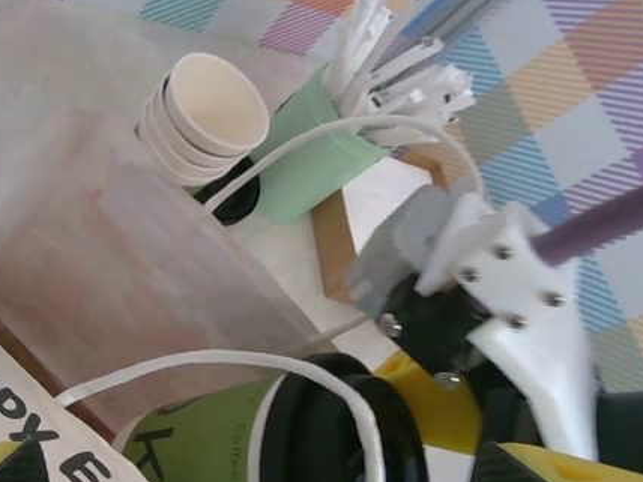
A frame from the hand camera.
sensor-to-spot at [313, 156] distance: 23 inches
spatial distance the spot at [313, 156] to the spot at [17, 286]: 12 inches
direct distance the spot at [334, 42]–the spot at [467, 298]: 30 inches
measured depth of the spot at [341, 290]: 25 inches
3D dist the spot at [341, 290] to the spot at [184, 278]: 15 inches
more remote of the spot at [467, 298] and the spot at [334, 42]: The spot at [334, 42]
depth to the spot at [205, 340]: 12 inches
